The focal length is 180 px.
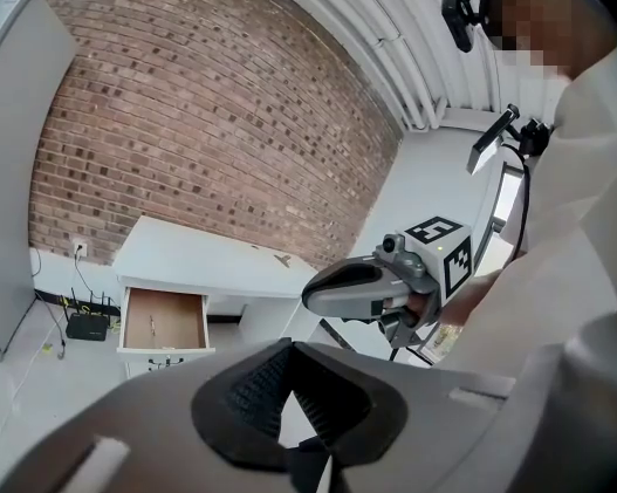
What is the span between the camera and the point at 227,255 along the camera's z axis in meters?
0.837

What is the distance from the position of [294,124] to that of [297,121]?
41mm

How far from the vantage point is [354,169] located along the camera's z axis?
63.65 inches

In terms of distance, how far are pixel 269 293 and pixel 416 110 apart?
2086 mm

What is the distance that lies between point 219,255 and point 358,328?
5.369ft

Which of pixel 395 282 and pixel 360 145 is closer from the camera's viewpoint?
pixel 395 282

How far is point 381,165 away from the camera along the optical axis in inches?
72.80

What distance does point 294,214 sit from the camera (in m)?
1.414

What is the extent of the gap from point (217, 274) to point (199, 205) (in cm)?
58.3

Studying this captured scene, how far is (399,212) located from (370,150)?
2.340 ft

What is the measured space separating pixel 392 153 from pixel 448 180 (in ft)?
2.344

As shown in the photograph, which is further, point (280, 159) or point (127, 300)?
point (280, 159)

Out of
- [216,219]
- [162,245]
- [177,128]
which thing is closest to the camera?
[162,245]

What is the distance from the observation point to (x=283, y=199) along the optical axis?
4.258 feet

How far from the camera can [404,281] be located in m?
0.157

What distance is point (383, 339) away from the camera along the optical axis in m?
1.595

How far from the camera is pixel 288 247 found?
150.5cm

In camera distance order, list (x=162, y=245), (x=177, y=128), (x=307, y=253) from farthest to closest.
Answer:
1. (x=307, y=253)
2. (x=177, y=128)
3. (x=162, y=245)

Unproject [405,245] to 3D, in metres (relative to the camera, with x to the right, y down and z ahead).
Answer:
(0.109, -0.002, 0.188)

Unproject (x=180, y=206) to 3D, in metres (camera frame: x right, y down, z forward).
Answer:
(-0.745, -0.246, 0.881)

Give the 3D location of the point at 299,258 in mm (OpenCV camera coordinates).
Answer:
(-82, 104, 1563)

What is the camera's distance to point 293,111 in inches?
41.96

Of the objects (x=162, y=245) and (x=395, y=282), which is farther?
(x=162, y=245)
